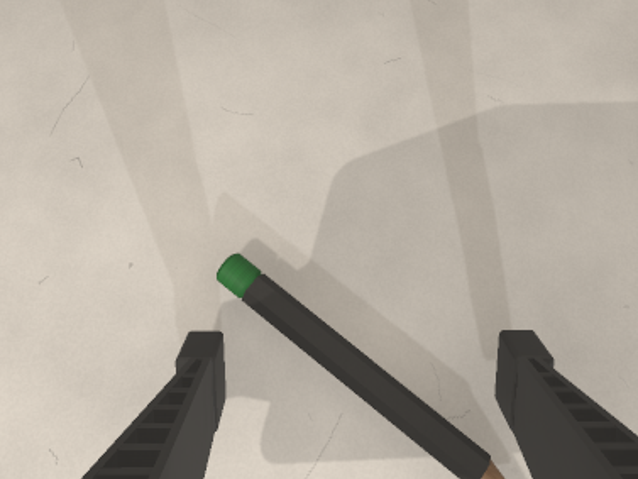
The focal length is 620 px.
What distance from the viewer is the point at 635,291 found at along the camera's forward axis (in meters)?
0.186

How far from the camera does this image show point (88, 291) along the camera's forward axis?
0.178 metres

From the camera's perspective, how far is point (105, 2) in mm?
205

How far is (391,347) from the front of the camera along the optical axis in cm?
17.8

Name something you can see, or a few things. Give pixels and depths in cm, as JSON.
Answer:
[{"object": "pencil", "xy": [364, 378], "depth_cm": 16.6}]

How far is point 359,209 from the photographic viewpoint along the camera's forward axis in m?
0.189

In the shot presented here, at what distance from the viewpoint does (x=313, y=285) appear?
18.2 cm

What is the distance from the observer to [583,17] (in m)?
0.212
